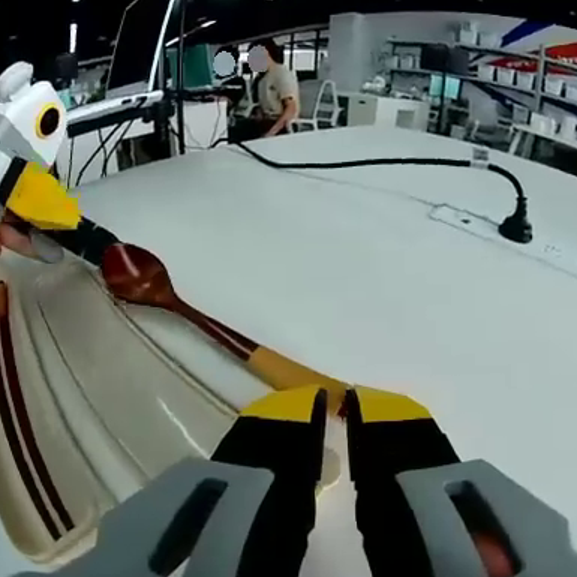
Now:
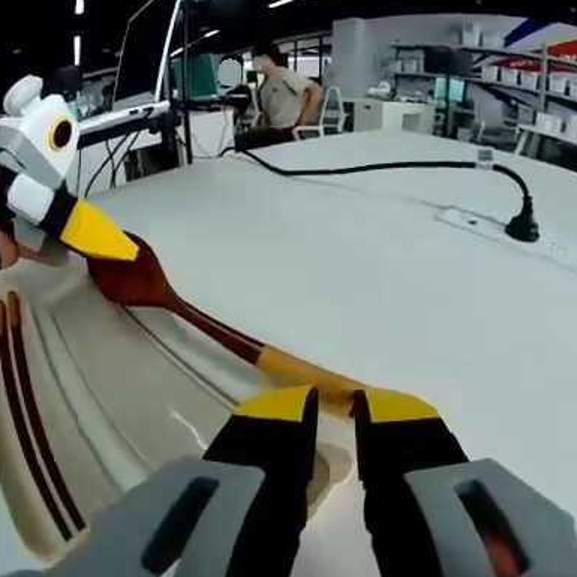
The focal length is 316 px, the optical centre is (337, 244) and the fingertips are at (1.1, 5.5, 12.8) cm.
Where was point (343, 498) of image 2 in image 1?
[334, 499]
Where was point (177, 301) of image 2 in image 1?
[170, 297]
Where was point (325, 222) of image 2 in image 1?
[317, 216]
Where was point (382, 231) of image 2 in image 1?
[374, 227]
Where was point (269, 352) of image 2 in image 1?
[261, 352]
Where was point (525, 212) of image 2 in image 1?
[519, 212]
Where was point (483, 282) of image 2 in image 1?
[475, 282]
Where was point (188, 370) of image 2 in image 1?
[176, 367]
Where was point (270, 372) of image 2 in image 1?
[261, 372]
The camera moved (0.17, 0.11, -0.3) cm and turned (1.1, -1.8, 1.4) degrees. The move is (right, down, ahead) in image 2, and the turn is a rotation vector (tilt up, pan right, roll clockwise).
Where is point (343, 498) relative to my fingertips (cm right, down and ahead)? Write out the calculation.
Same point in image 1: (334, 499)
Lens distortion: too large to triangulate
Depth by eye ≈ 8.8 cm
Right of the camera ≈ 0.2 cm
Down from the camera ≈ 9.3 cm
Offset = (right, down, depth) − fingertips = (0.2, 9.3, 8.8) − (1.1, 5.5, 12.8) = (-0.9, 3.8, -4.0) cm
Is that point where the fingertips would close? no
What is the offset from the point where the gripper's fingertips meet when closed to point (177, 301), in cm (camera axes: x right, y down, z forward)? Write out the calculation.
Same point in image 1: (170, 297)
Lens distortion: too large to triangulate
Depth by eye ≈ 16.0 cm
Right of the camera ≈ -9.0 cm
Down from the camera ≈ 3.2 cm
Offset = (right, down, depth) − fingertips = (-9.0, 3.2, 16.0) − (1.1, 5.5, 12.8) = (-10.1, -2.3, 3.2) cm
Is that point where the fingertips would close? no
